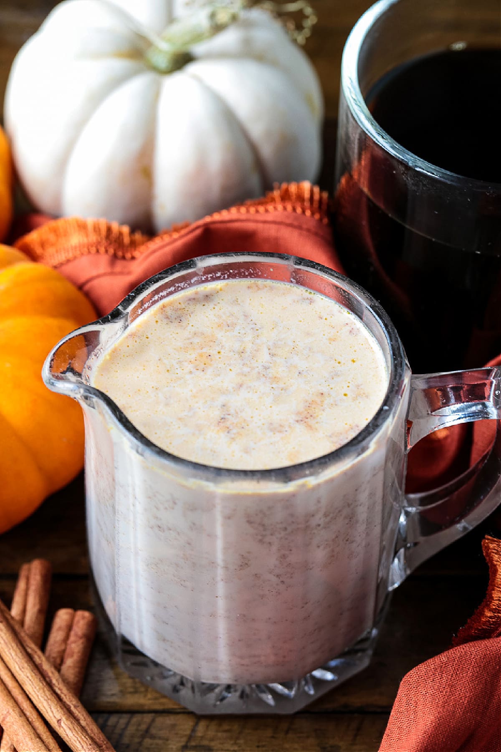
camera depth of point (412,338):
44.8 centimeters
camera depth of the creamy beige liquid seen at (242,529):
35.8 centimeters
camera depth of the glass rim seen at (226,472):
34.5 centimeters
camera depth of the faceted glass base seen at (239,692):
40.8 centimeters
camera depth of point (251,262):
40.2 centimeters
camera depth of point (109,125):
48.9 centimeters
